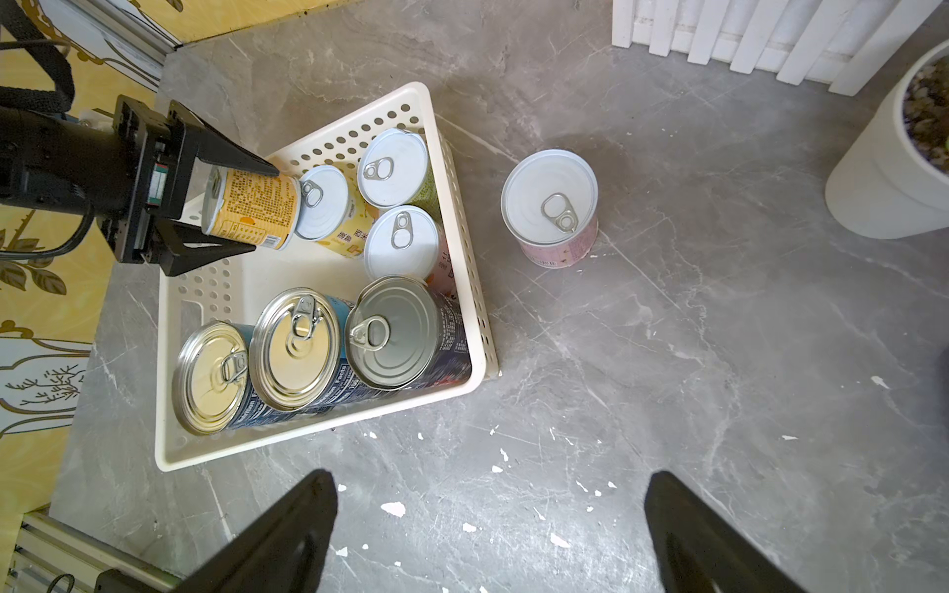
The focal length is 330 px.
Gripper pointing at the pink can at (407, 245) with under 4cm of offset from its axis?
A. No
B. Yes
A
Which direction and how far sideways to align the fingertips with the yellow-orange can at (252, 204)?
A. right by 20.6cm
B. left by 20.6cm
B
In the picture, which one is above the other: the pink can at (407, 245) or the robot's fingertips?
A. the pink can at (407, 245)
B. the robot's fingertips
A
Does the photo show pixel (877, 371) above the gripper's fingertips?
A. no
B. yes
B
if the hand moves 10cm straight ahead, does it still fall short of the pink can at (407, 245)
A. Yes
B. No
A
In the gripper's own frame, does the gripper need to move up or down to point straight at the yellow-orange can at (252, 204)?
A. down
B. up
B
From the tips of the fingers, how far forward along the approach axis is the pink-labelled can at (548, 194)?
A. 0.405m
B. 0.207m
B
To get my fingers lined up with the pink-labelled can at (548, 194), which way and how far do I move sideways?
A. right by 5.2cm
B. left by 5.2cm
A
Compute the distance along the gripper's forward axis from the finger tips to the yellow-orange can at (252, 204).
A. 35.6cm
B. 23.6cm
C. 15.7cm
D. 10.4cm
B
